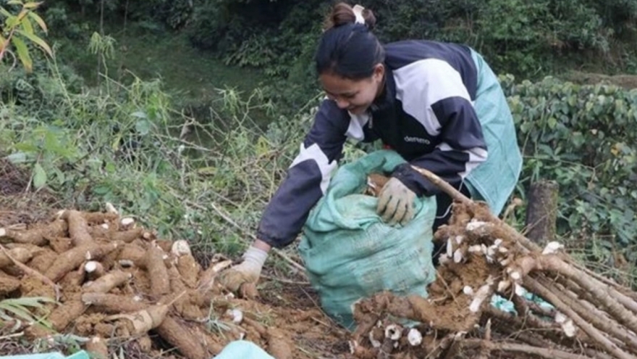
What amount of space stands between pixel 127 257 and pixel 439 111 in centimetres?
97

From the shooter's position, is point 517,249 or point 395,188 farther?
point 395,188

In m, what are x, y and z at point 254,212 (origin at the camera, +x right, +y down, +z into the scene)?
(-0.25, 0.13, 3.93)

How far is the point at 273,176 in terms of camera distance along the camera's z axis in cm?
433

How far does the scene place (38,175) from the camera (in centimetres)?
337

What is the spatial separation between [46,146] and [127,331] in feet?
4.51

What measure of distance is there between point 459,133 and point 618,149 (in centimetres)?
253

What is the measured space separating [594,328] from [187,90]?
10507mm

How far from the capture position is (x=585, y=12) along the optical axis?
466 inches

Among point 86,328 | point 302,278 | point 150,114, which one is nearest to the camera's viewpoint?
point 86,328

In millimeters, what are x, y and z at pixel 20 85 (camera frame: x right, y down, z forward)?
(-1661, -521, 5582)

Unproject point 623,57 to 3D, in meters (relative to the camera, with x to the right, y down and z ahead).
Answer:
(3.74, -1.49, 12.27)

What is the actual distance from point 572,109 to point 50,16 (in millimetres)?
9374

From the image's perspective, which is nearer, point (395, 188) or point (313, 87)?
point (395, 188)

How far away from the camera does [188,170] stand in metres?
4.38

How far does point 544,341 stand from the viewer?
2611 mm

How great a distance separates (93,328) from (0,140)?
1.95m

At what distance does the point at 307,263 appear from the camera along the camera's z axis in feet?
9.95

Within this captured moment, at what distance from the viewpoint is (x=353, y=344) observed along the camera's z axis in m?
2.63

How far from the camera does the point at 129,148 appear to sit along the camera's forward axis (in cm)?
423

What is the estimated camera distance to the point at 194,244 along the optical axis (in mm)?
3416

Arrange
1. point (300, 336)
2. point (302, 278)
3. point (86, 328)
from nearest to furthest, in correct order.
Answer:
point (86, 328) → point (300, 336) → point (302, 278)

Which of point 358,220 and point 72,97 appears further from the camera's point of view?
point 72,97
